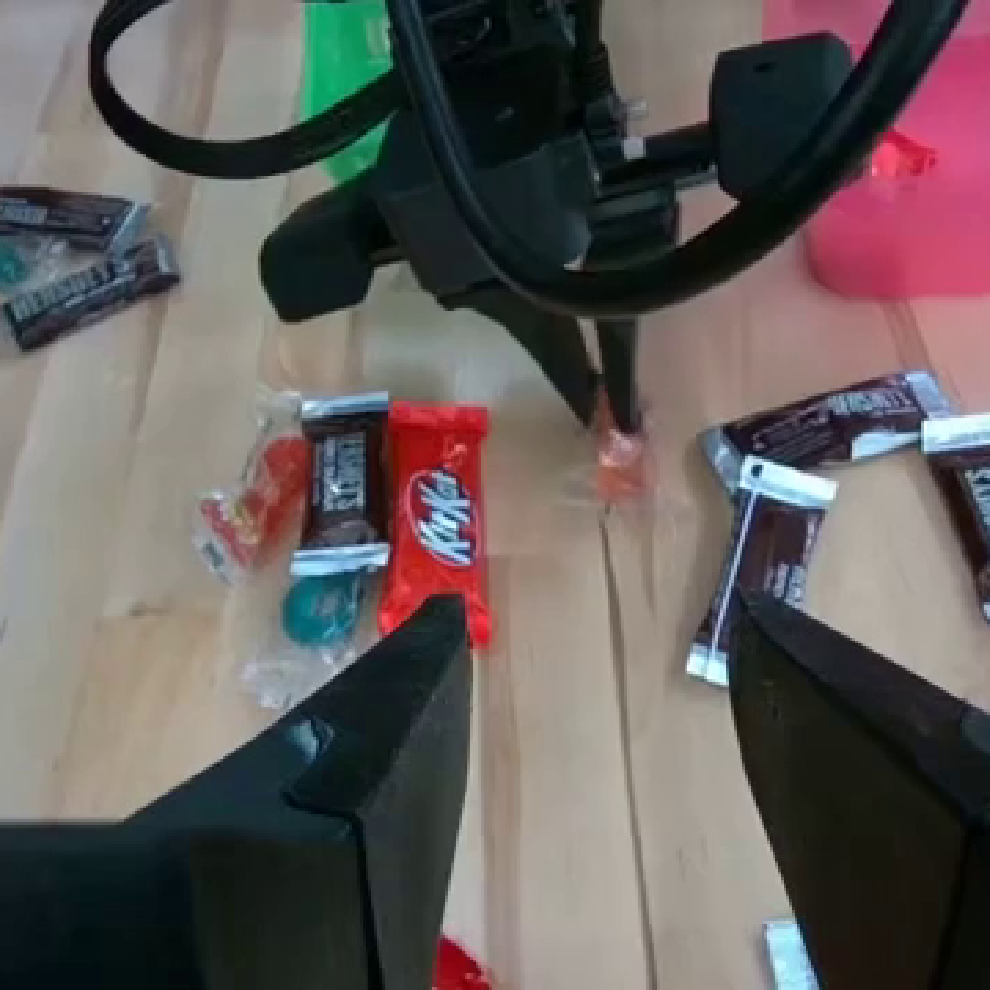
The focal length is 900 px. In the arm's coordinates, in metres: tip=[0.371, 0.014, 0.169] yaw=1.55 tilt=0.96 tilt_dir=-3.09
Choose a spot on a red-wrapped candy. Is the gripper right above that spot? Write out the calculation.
Red-wrapped candy: at (435, 430)
Where the gripper would land: (631, 896)
Error right in the image ≈ -0.062 m
Error up in the image ≈ 0.154 m
Image right, in the arm's axes = (cos(yaw), sin(yaw)) = (cos(1.55), sin(1.55)) = (0.021, 1.000)
Image up, in the arm's axes = (-sin(yaw), cos(yaw)) = (-1.000, 0.021)
Move = error right × image right + error up × image up = -0.062 × (0.021, 1.000) + 0.154 × (-1.000, 0.021) = (-0.155, -0.059) m
Target = tip + move = (0.371, 0.014) + (-0.155, -0.059) = (0.216, -0.045) m
Length of the move = √((-0.155)² + (-0.059)²) = 0.166 m
Lined up (within 0.02 m)? 0.166 ≥ 0.02, so no
